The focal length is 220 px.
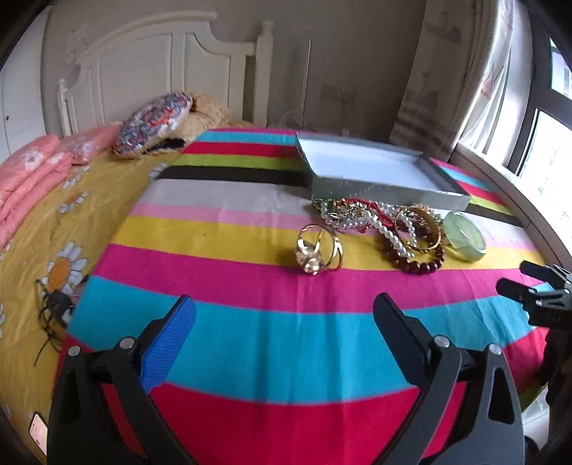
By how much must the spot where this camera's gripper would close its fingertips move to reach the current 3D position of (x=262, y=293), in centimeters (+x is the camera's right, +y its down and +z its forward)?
(-1.7, 1.0, 3.5)

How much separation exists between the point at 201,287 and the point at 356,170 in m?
0.291

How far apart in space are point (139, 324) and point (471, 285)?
12.81 inches

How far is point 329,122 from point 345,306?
1.115m

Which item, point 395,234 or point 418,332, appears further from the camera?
point 395,234

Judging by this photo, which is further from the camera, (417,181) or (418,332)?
(417,181)

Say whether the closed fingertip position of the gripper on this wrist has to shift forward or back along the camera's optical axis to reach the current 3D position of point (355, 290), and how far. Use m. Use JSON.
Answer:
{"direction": "forward", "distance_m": 0.043}

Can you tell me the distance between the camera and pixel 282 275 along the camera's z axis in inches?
7.08

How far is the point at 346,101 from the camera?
963 mm

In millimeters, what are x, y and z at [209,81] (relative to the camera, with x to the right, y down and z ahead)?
(-376, -764, 856)

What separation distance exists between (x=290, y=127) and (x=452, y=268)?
37.06 inches

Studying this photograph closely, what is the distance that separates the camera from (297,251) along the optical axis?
0.182 meters

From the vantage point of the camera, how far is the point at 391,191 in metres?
0.259

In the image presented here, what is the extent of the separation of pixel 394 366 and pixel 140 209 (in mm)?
305

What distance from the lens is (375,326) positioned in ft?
0.489

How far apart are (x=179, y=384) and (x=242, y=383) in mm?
42

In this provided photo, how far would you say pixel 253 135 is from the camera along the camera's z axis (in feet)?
1.417

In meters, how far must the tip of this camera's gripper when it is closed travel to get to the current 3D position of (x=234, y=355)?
0.055

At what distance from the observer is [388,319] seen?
0.299 feet

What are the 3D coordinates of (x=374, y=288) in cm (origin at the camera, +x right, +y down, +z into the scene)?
(7.8, 4.5, 17.6)

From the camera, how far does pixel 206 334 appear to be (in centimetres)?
13.6

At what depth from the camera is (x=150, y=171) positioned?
2.025 feet

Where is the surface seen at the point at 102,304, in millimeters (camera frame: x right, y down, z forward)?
(-157, 59, 135)

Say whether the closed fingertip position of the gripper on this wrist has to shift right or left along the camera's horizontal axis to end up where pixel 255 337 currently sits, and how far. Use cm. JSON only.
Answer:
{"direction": "left", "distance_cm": 2.0}

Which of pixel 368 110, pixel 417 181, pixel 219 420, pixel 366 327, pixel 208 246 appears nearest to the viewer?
pixel 219 420

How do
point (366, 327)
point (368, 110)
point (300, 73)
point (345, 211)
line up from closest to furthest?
1. point (366, 327)
2. point (345, 211)
3. point (300, 73)
4. point (368, 110)

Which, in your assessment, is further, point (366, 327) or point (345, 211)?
point (345, 211)
